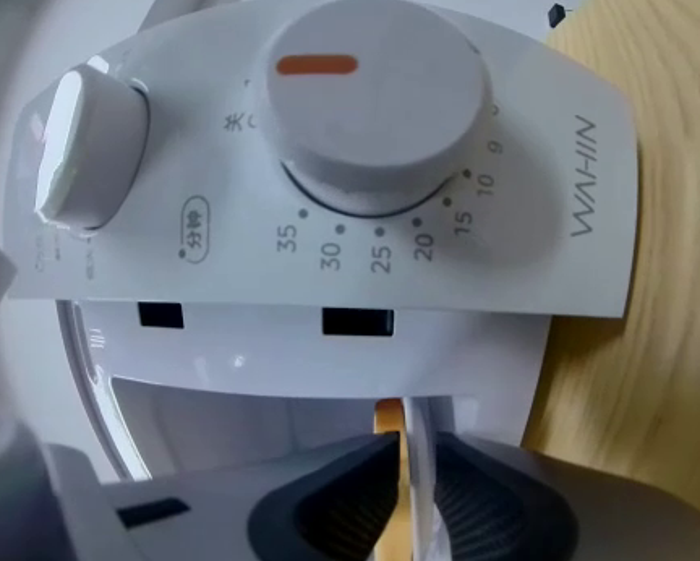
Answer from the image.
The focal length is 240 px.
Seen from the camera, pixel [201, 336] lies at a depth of 9.2 centimetres.
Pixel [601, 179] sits 4.4 centimetres from the camera.
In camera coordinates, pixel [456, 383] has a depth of 8.6 centimetres.
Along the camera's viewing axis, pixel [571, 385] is 7.7 centimetres out.
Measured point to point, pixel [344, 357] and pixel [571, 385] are 10.6 centimetres apart.
